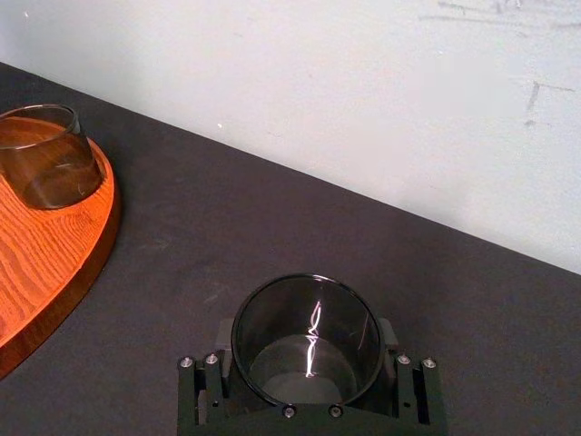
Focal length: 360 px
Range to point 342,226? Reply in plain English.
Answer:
The range from the camera to point 342,226 is 29.2 cm.
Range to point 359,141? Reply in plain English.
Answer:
The range from the camera to point 359,141 is 30.4 cm.
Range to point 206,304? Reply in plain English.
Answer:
The range from the camera to point 206,304 is 23.3 cm.
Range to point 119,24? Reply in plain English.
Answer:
The range from the camera to point 119,24 is 36.7 cm.
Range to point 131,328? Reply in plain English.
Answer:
The range from the camera to point 131,328 is 21.9 cm.
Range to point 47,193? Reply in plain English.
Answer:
The range from the camera to point 47,193 is 27.9 cm.
